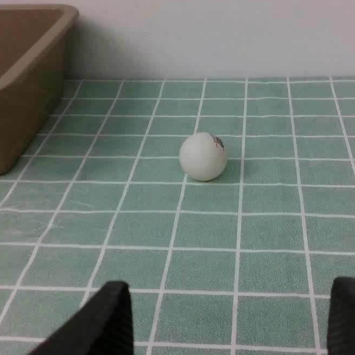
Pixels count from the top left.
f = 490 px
camera proximity the spot at pixel column 241, row 88 vs the spot at pixel column 23, row 122	The spot at pixel column 23, row 122
camera distance the ball at column 203, row 157 minus the spot at pixel column 296, row 295	93 millimetres
distance from the ball at column 203, row 157 to the spot at pixel column 28, row 98	174 millimetres
